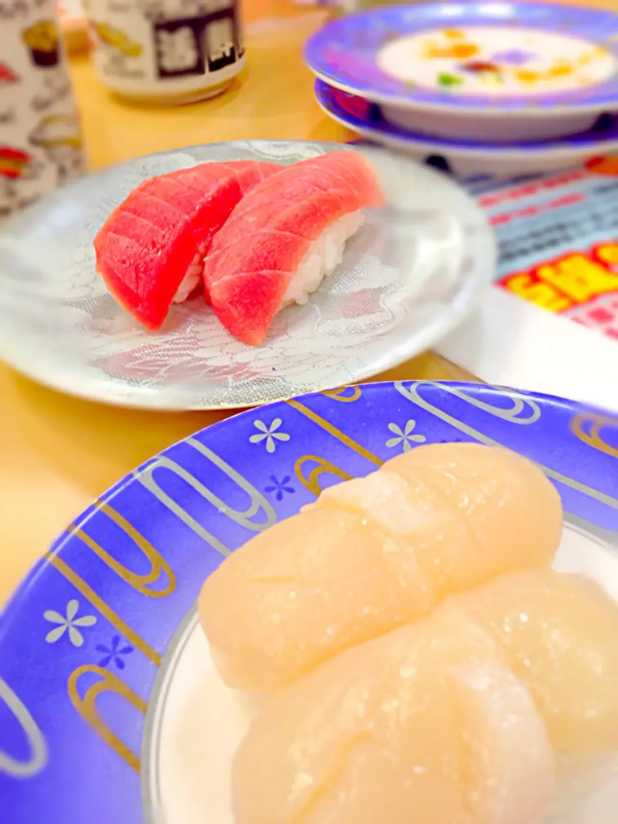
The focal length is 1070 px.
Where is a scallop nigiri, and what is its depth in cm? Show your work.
Pixel: (374, 558)
Opposite edges: (208, 639), (544, 479)
Apparent span = √((544 - 208)² + (639 - 479)²) = 372 px
Actual span ≈ 6.7 cm
Depth = focal length · actual span / apparent span = 1070 · 6.7 / 372 = 19.3 cm
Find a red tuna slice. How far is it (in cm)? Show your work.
Pixel: (280, 235)
Opposite edges: (216, 313), (353, 152)
Apparent span = √((353 - 216)² + (313 - 152)²) = 211 px
Actual span ≈ 5.5 cm
Depth = focal length · actual span / apparent span = 1070 · 5.5 / 211 = 27.9 cm
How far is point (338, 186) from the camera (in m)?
0.288
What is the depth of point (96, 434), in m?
0.248
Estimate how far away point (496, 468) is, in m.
0.200
